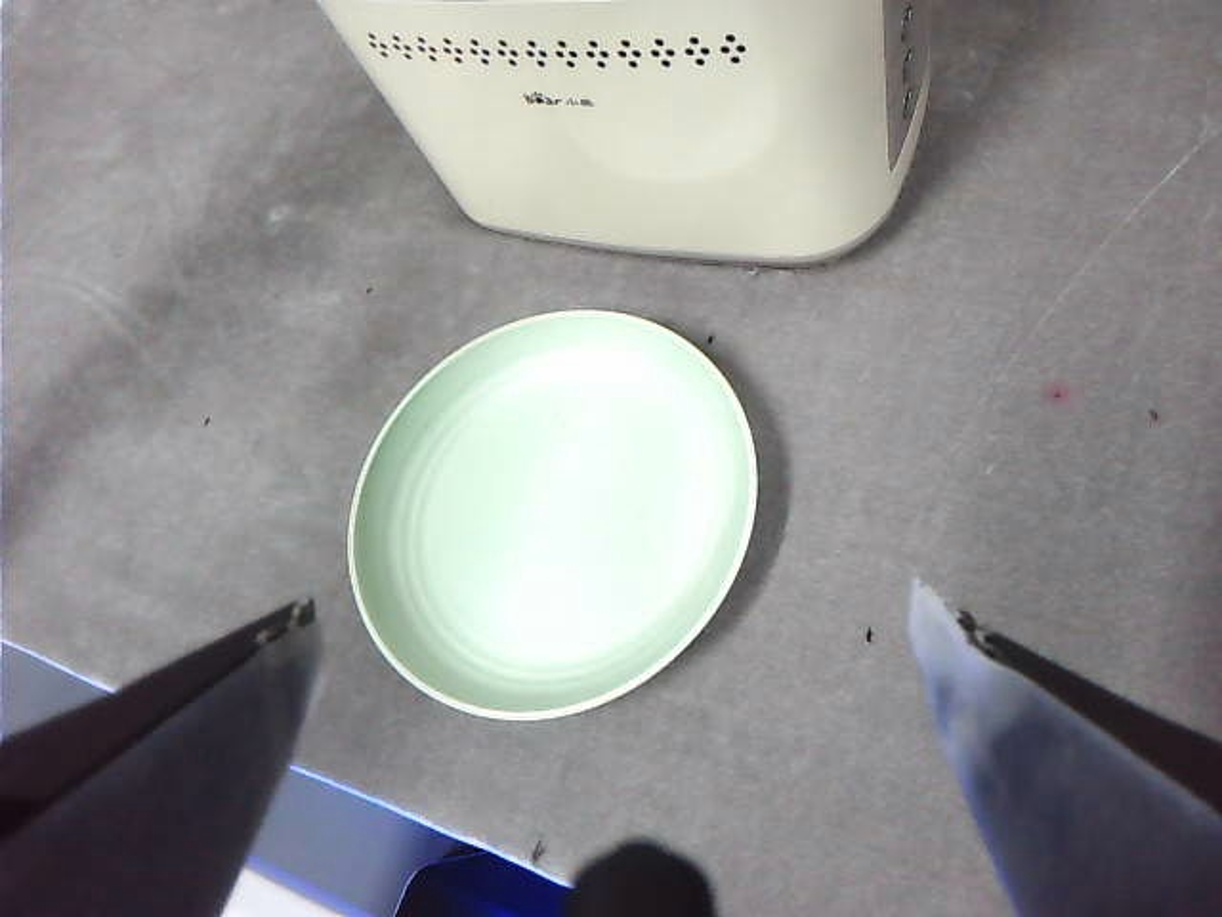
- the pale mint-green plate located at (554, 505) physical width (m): 0.198
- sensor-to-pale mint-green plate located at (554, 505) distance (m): 0.417
